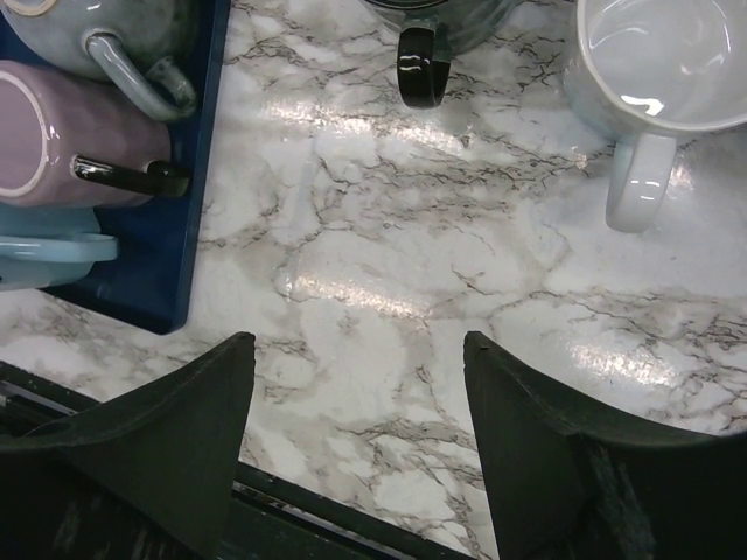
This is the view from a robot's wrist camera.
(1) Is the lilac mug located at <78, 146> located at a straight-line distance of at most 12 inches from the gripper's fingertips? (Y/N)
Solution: Y
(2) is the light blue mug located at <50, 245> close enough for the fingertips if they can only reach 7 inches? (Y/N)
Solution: N
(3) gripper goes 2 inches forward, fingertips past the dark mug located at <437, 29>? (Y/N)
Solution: N
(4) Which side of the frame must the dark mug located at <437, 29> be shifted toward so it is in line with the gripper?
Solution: Left
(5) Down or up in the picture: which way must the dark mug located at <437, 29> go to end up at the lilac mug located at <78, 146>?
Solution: Down
